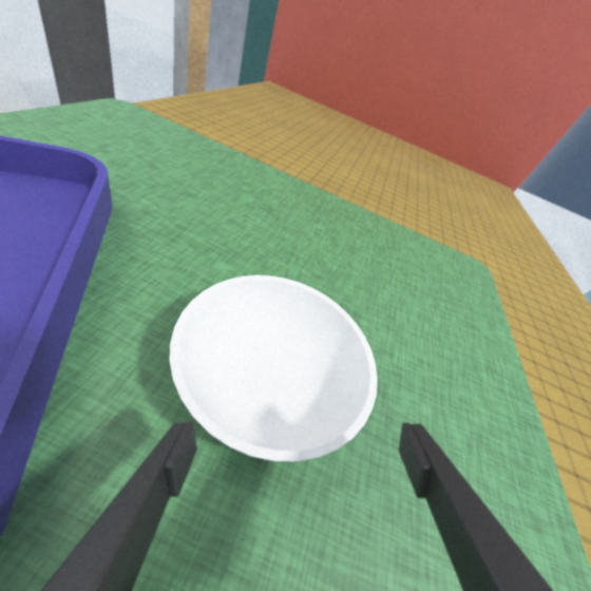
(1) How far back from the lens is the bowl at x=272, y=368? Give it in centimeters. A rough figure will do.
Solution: 14 cm.
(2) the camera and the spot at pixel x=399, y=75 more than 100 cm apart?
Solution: No.
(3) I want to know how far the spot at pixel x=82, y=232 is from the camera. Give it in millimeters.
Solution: 140 mm.
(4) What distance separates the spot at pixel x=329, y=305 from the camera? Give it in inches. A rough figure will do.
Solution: 6 in.
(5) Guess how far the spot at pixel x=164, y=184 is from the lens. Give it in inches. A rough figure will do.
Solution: 9 in.
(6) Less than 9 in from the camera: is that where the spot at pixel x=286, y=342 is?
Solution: Yes.
